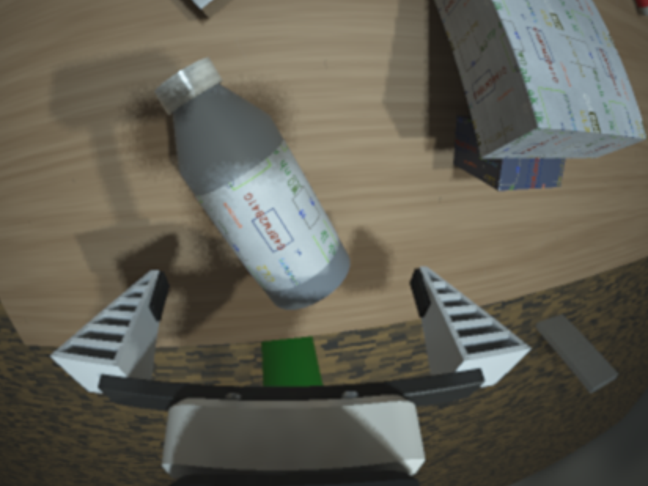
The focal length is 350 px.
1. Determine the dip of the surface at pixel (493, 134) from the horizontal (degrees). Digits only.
90
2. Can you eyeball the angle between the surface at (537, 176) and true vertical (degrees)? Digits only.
90
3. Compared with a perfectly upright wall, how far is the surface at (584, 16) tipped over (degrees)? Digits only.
58
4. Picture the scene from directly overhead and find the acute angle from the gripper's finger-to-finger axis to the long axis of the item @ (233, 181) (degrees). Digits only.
62
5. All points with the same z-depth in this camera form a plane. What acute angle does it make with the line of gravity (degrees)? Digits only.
60
